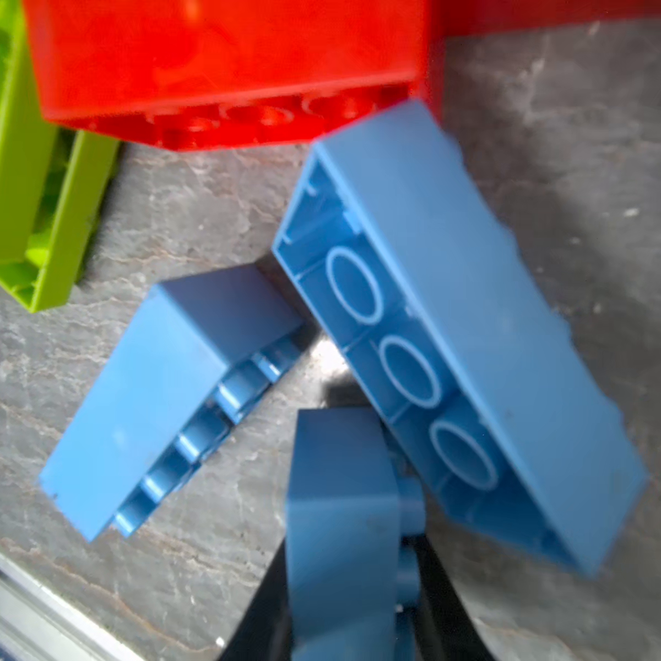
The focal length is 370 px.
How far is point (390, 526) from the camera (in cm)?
6.5
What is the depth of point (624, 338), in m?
0.07
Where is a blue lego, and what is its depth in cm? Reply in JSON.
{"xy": [205, 347], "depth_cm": 6.4}
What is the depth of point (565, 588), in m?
0.09
